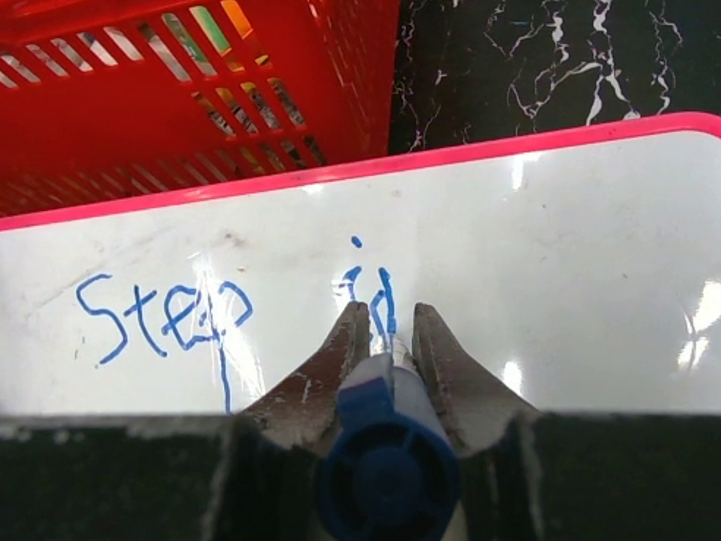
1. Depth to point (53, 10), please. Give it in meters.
0.244
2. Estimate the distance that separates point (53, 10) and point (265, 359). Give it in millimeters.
171
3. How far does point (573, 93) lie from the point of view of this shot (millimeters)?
420
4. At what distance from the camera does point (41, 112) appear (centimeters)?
32.7
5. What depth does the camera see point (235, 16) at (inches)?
10.4
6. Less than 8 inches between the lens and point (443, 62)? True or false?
False.
